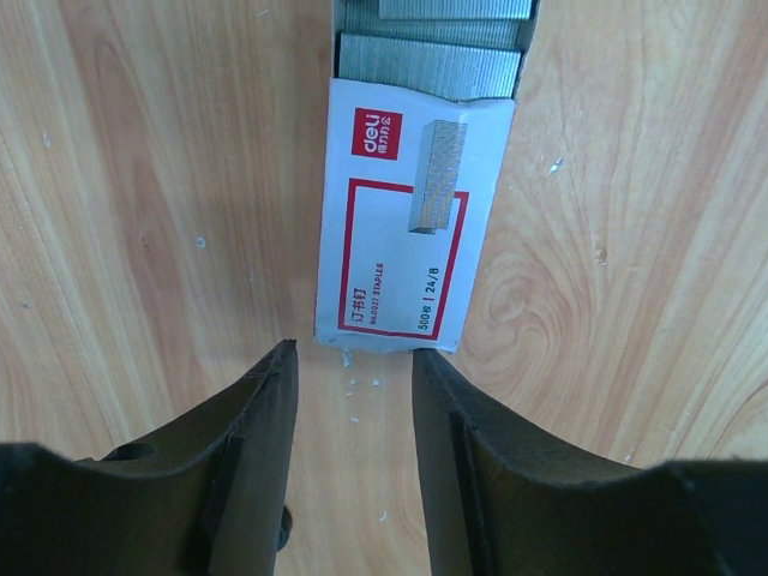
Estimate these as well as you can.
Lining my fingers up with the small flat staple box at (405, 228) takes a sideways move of 0.5 inches right.
